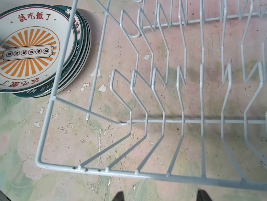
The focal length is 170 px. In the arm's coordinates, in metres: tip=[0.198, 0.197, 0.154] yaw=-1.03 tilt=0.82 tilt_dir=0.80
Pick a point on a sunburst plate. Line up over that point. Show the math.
Sunburst plate: pixel (28, 52)
Spot straight below the gripper: (185, 178)
Offset right in the image ≈ -0.292 m
Offset up in the image ≈ 0.214 m
Image right, in the arm's axes = (cos(yaw), sin(yaw)) = (cos(-1.03), sin(-1.03)) = (0.515, -0.857)
Image up, in the arm's axes = (-sin(yaw), cos(yaw)) = (0.857, 0.515)
Move = offset right × image right + offset up × image up = -0.292 × (0.515, -0.857) + 0.214 × (0.857, 0.515) = (0.033, 0.360) m
New position = tip + move = (0.198, 0.197) + (0.033, 0.360) = (0.231, 0.557) m
Distance to move = √(0.033² + 0.360²) = 0.362 m
Lined up already (within 0.02 m)? 0.362 ≥ 0.02, so no
